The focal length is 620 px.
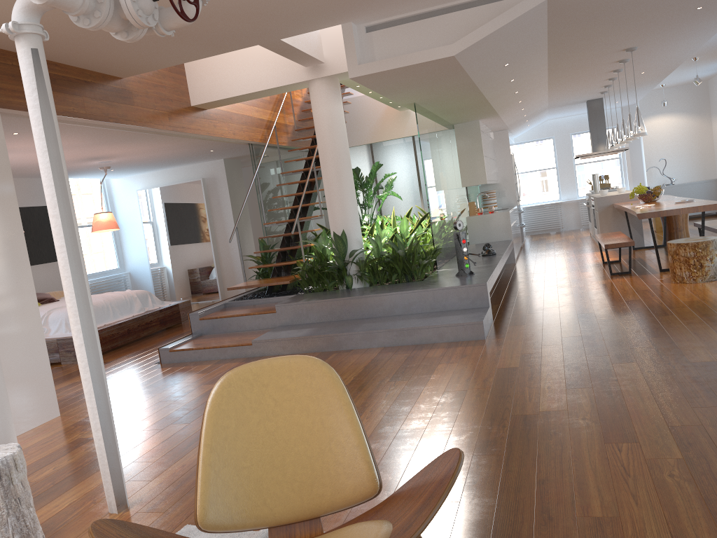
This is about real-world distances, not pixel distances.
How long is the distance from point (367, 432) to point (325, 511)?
147 cm

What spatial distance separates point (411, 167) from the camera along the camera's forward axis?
10.6 metres

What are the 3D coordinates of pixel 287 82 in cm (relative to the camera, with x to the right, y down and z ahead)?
(-74, -195, 648)

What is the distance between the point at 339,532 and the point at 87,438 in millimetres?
2827

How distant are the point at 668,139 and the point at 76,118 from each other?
1180cm

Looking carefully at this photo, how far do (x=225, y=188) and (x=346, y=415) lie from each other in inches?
352

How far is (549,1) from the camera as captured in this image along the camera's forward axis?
471 centimetres

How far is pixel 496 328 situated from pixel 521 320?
1.08ft

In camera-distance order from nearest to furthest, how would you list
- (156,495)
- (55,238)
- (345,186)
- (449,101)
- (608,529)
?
(608,529) → (55,238) → (156,495) → (345,186) → (449,101)

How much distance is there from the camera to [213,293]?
10627 millimetres

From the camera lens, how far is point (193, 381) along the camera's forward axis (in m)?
5.07

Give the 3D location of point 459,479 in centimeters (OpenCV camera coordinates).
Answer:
(43, 89, 263)

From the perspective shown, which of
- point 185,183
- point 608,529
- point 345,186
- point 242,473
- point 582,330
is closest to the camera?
point 242,473

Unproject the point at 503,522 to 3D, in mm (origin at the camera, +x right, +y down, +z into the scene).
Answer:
(525, 914, 2242)

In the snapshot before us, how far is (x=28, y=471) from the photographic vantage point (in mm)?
3524

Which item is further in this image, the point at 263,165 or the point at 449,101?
the point at 263,165

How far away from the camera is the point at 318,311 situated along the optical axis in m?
6.06

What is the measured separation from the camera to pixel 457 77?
582 cm

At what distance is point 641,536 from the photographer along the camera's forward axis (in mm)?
2032

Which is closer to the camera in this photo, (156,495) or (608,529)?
(608,529)

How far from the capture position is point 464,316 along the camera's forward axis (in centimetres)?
531

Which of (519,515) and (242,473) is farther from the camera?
(519,515)

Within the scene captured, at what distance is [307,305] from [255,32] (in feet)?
8.29
